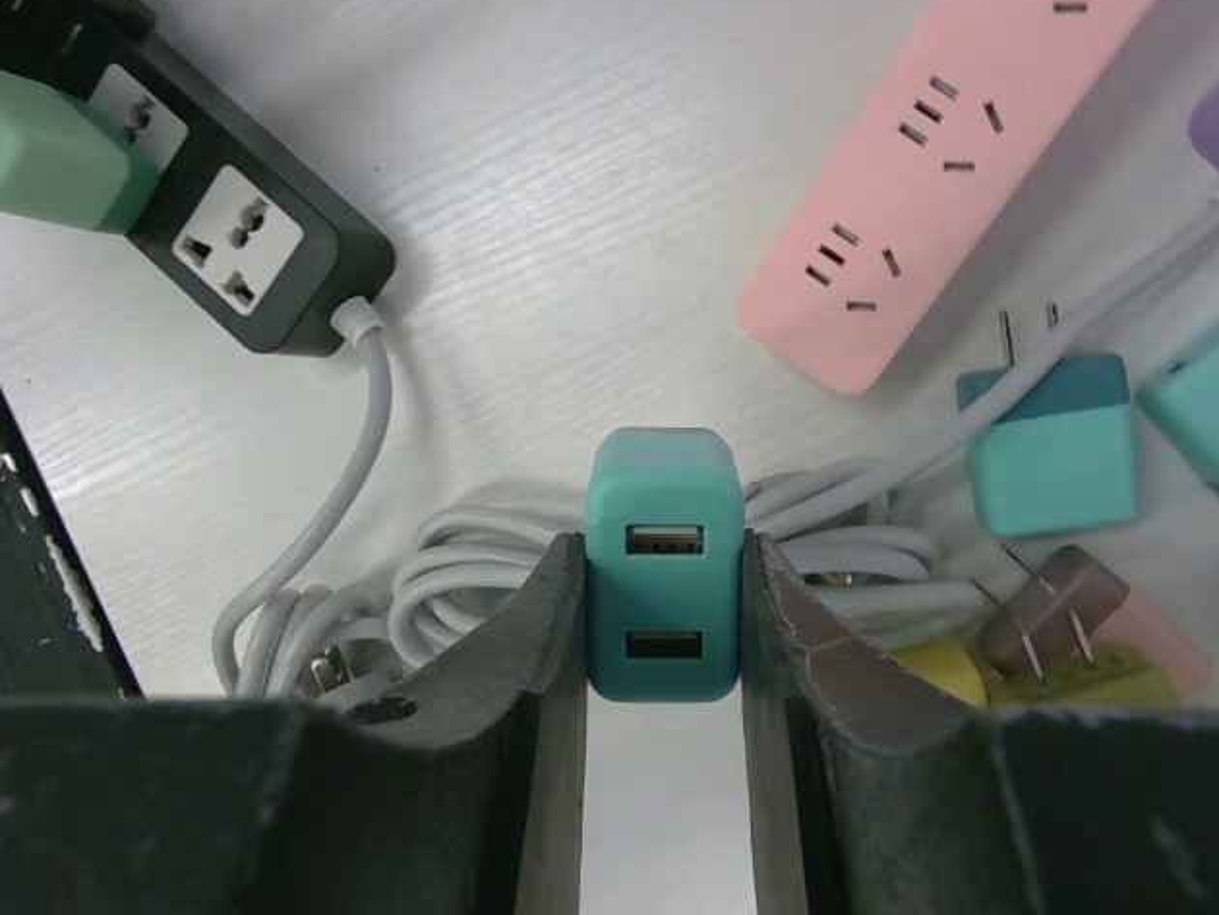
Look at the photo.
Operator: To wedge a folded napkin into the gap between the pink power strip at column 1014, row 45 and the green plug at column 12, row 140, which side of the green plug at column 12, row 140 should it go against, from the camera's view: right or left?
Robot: right
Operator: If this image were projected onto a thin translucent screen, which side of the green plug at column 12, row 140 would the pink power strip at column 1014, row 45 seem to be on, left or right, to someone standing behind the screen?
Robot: left
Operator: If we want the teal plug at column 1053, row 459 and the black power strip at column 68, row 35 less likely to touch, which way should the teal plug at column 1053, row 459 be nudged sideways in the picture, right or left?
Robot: right
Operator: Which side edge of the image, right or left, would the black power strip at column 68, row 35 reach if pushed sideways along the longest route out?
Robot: right
